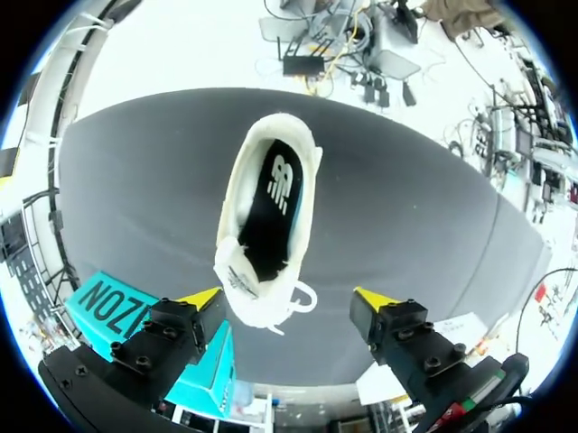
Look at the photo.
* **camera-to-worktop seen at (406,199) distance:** 25.1 cm
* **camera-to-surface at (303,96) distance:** 20.9 cm
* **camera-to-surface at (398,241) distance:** 27.1 cm
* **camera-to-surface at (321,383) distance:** 42.5 cm
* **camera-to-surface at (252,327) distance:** 32.8 cm
